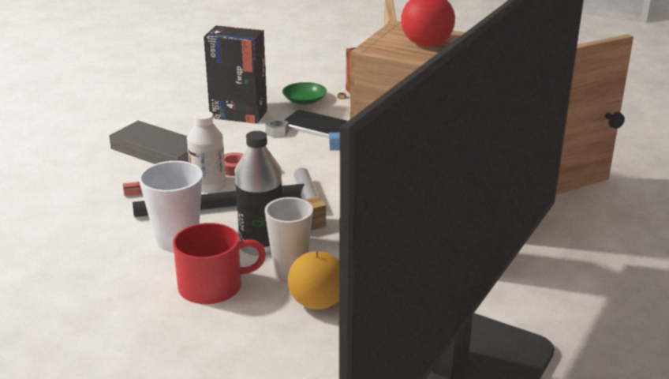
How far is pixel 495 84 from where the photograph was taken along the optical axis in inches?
36.06

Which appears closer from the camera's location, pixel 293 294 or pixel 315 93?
pixel 293 294

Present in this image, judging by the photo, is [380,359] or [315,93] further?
[315,93]

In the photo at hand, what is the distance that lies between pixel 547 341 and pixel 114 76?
3.792ft

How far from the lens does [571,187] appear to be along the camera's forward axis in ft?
4.91

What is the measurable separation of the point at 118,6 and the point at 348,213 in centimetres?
179.9

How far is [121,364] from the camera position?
112.7 cm

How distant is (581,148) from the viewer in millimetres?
1465

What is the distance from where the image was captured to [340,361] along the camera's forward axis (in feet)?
2.52

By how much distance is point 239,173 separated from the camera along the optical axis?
1.28m

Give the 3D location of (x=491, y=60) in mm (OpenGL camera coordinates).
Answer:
(154, 127, -887)

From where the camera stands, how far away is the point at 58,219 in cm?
142.3

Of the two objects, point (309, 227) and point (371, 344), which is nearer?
point (371, 344)

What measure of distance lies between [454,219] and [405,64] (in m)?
0.45

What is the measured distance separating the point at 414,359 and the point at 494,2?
161.7 centimetres

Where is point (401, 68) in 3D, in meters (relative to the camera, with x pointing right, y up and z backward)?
(0.097, 0.177, -1.316)

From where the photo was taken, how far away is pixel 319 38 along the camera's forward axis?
2.13m
